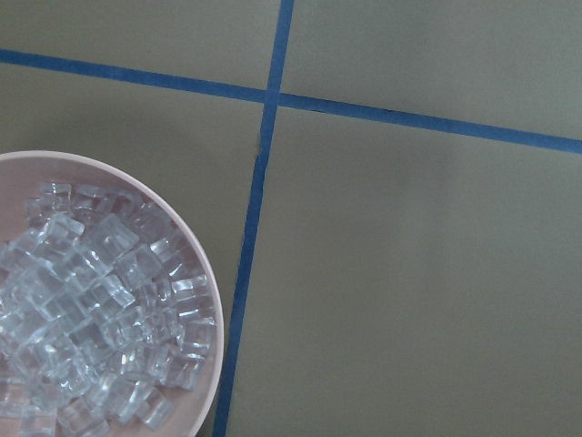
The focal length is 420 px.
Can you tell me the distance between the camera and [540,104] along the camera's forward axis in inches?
12.72

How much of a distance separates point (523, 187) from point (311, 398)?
231 mm

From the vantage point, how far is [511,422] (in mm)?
327

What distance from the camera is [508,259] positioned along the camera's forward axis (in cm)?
32.5

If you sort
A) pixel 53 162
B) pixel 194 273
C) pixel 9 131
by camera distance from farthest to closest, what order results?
1. pixel 9 131
2. pixel 194 273
3. pixel 53 162

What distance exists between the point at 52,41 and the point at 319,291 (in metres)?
0.281

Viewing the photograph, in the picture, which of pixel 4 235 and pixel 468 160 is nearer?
pixel 4 235

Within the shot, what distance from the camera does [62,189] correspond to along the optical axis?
274 millimetres

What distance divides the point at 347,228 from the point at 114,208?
0.548ft

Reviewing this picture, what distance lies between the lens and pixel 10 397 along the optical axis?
10.84 inches

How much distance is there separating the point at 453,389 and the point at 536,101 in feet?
0.759

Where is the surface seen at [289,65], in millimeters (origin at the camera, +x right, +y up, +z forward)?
(-2, 116, 321)

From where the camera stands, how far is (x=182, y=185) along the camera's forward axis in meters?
0.322

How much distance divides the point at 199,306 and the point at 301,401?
12.2 cm

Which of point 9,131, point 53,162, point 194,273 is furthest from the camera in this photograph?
point 9,131

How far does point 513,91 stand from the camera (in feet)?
1.059

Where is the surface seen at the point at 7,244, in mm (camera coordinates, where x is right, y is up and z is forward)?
(-183, -18, 270)

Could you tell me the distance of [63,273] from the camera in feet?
0.876

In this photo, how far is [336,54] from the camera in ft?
1.055

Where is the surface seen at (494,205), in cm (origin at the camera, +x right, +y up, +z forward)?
(15.6, 0.9, 32.4)

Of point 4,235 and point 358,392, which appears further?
point 358,392

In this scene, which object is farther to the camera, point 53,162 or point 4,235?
point 4,235

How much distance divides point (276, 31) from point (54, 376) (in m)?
0.287
